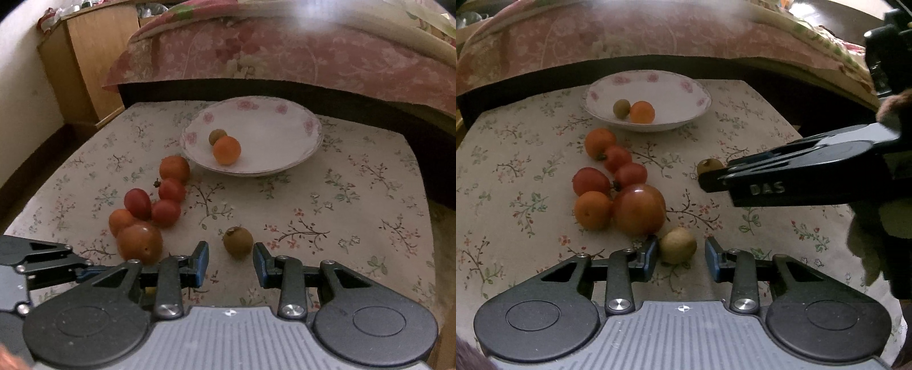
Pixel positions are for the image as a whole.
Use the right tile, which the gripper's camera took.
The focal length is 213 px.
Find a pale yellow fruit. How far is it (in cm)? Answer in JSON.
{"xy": [677, 245], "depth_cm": 14.5}
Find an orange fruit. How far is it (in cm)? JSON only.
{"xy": [592, 210], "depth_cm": 15.2}
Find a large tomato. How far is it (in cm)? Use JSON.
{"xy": [639, 209], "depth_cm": 14.9}
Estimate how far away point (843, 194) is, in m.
0.072
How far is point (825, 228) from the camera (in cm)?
20.2
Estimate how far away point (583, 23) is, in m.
0.248
